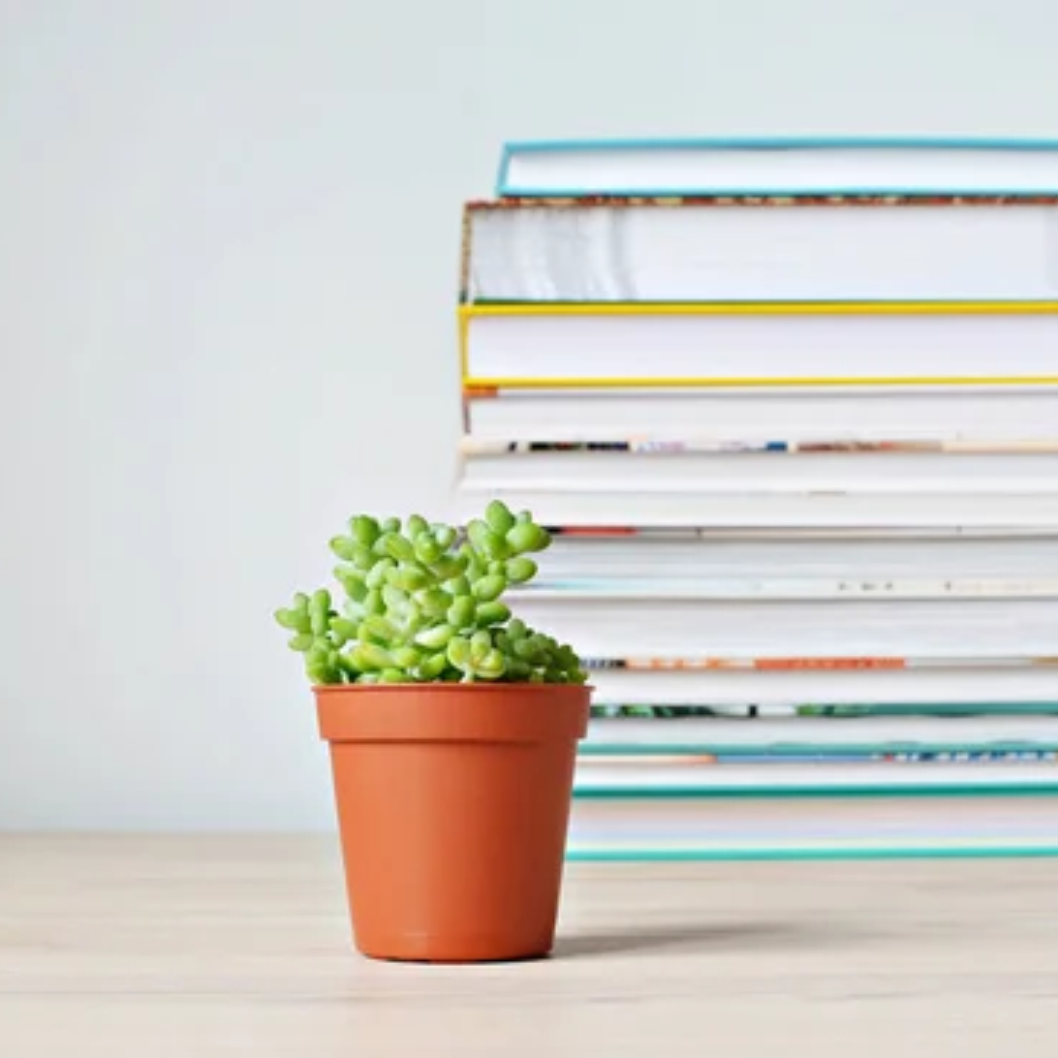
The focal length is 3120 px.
<question>How far does the book with teal edge at 934,748 lie from the point of view of this shot? I need it in centimeters. Use a full sentence.</question>
<answer>The estimated depth of the book with teal edge at 934,748 from the camera is 105.8 cm.</answer>
<question>Give me the depth of the terracotta pot at 454,815. I need it in centimeters. Use a full sentence.</question>
<answer>The range from the camera to the terracotta pot at 454,815 is 83.4 cm.</answer>
<question>Find the distance between the book with yellow edge at 815,344 and the book with white pages at 861,510. I need it in centimeters. Use a full sentence.</question>
<answer>The segment joining the book with yellow edge at 815,344 and the book with white pages at 861,510 has a length of 5.9 cm.</answer>
<question>Out of the book with yellow edge at 815,344 and the spot at 367,562, which one is the farther away? Use a full sentence.</question>
<answer>Of the book with yellow edge at 815,344 and the spot at 367,562, the one sitting further away is the book with yellow edge at 815,344.</answer>
<question>Quick one: depth of the spot at 800,716? I need it in centimeters. Use a full sentence.</question>
<answer>The spot at 800,716 lies at roughly 105.9 cm from the camera.</answer>
<question>Identify the one closer to the camera: the book with white pages at 861,510 or the spot at 129,617. Use a full sentence.</question>
<answer>Of the two, the book with white pages at 861,510 and the spot at 129,617, the one nearest the camera is the book with white pages at 861,510.</answer>
<question>distance camera the spot at 478,748
I need it in centimeters. Use a full sentence.</question>
<answer>The camera is separated from the spot at 478,748 by 83.4 cm.</answer>
<question>Any idea how far the book with teal edge at 934,748 is from the terracotta pot at 454,815? I need it in centimeters. Use a full sentence.</question>
<answer>The distance separating the book with teal edge at 934,748 and the terracotta pot at 454,815 is roughly 27.2 cm.</answer>
